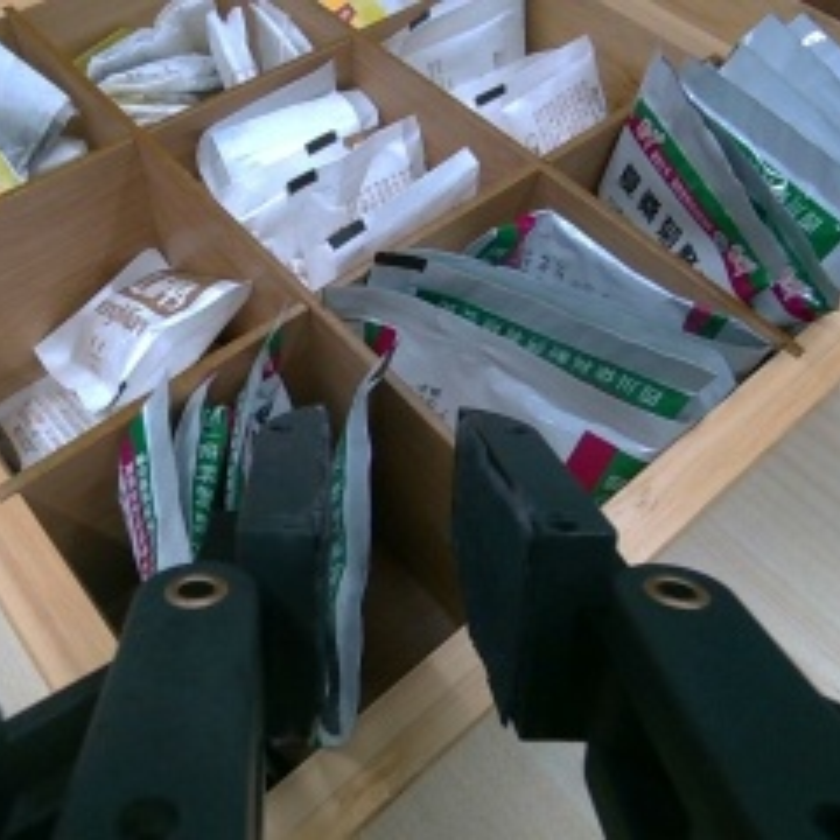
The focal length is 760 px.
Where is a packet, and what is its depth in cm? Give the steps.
Location: (141, 330)
Edge pixels: (74, 390), (203, 276)
Span in the image = sqrt((203 - 74)^2 + (390 - 276)^2) = 172 px
Actual span: about 4.2 cm
Depth = focal length * actual span / span in the image = 760 * 4.2 / 172 = 18.6 cm
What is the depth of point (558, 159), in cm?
18.3
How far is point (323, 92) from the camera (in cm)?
21.5
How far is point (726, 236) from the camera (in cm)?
16.6
